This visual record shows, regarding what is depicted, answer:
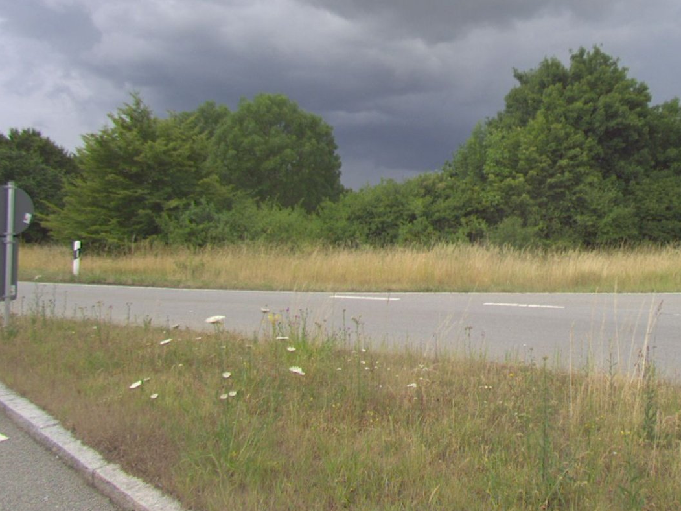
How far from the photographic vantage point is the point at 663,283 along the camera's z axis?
1428 centimetres

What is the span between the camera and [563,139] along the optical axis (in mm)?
27036

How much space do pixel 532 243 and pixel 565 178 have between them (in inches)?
149

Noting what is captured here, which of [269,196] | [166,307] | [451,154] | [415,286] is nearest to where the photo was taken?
[166,307]

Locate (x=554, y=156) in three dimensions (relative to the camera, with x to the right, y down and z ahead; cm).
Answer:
(937, -418, 2715)

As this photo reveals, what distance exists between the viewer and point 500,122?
1289 inches

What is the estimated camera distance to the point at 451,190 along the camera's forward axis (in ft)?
91.5

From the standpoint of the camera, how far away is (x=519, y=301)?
39.1ft

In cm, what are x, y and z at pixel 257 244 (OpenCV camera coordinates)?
(-314, -42, 2574)

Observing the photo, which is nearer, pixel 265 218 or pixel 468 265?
pixel 468 265

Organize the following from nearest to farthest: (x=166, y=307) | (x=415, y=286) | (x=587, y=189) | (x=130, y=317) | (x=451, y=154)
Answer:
(x=130, y=317) → (x=166, y=307) → (x=415, y=286) → (x=587, y=189) → (x=451, y=154)

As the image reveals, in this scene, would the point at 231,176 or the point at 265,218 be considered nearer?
the point at 265,218

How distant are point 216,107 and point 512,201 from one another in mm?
21888

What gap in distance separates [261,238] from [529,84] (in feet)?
56.5

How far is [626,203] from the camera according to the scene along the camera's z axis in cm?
2697

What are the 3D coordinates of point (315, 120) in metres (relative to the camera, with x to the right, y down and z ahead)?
(-1.29, -6.85, 33.82)

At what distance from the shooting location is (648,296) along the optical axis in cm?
1266

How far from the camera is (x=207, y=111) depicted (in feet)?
131

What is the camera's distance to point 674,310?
10004 millimetres

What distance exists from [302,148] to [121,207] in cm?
911

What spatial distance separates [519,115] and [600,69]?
14.5 feet

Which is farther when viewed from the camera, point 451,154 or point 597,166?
point 451,154

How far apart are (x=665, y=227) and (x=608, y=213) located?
2612 mm
